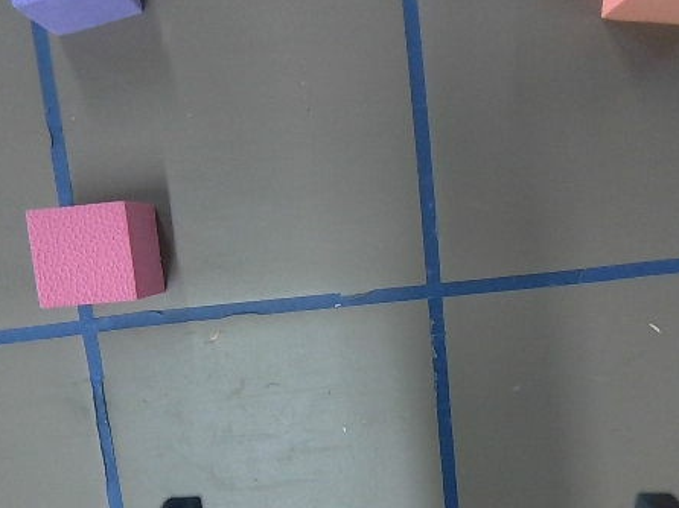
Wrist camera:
**Say whether the pinkish-red block at 96,250 appears up or down from the purple block at 66,2 in the image.**
down

**If the gripper fingers can only open to 0.1 metres, is the pinkish-red block at 96,250 narrow enough to fit between them?**
yep

